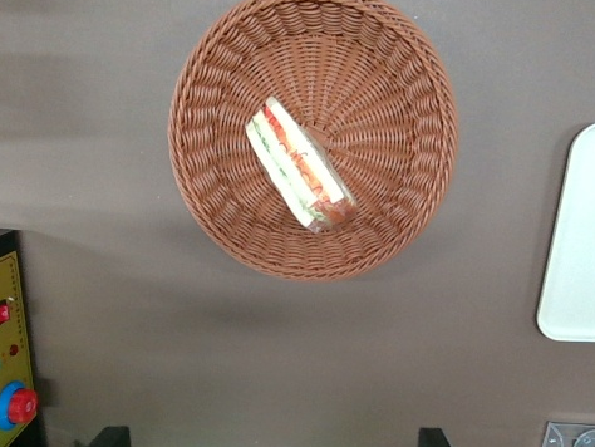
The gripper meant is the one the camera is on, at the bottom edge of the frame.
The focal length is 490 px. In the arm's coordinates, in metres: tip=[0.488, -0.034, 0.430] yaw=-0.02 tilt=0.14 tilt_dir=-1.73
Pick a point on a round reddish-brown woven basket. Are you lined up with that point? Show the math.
Round reddish-brown woven basket: at (401, 97)
Going straight down, the gripper lands at: (308, 213)
Gap right in the image: about 0.100 m
Gap up in the image: about 0.127 m
Image right, in the arm's axes = (cos(yaw), sin(yaw)) = (cos(-0.02), sin(-0.02)) = (1.000, -0.020)
Image up, in the arm's axes = (-sin(yaw), cos(yaw)) = (0.020, 1.000)
Move = gap right * image right + gap up * image up = 0.100 * (1.000, -0.020) + 0.127 * (0.020, 1.000) = (0.103, 0.125) m
Target = tip + move = (0.488, -0.034) + (0.103, 0.125) = (0.591, 0.091) m
Length of the move = sqrt(0.103^2 + 0.125^2) = 0.162 m
Lined up (within 0.02 m)? 0.162 >= 0.02, so no
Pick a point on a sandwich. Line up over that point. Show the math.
Sandwich: at (295, 166)
Going straight down, the gripper lands at: (308, 213)
Gap right in the image: about -0.009 m
Gap up in the image: about 0.062 m
Image right, in the arm's axes = (cos(yaw), sin(yaw)) = (cos(-0.02), sin(-0.02)) = (1.000, -0.020)
Image up, in the arm's axes = (-sin(yaw), cos(yaw)) = (0.020, 1.000)
Move = gap right * image right + gap up * image up = -0.009 * (1.000, -0.020) + 0.062 * (0.020, 1.000) = (-0.008, 0.062) m
Target = tip + move = (0.488, -0.034) + (-0.008, 0.062) = (0.480, 0.028) m
Length of the move = sqrt((-0.008)^2 + 0.062^2) = 0.063 m
Lined up before moving (within 0.02 m)? 0.063 >= 0.02, so no
